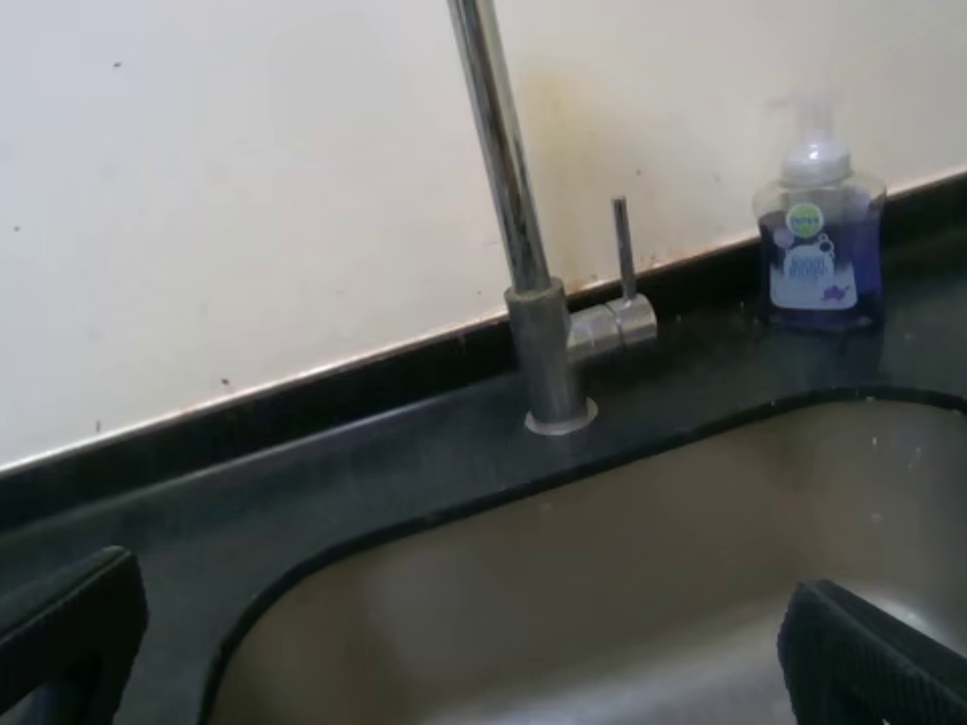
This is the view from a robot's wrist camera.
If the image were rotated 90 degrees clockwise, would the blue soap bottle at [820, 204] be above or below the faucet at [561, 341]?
Below
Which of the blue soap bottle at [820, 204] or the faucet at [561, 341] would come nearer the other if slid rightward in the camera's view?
The faucet
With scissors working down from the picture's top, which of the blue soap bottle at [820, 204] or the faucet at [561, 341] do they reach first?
The blue soap bottle
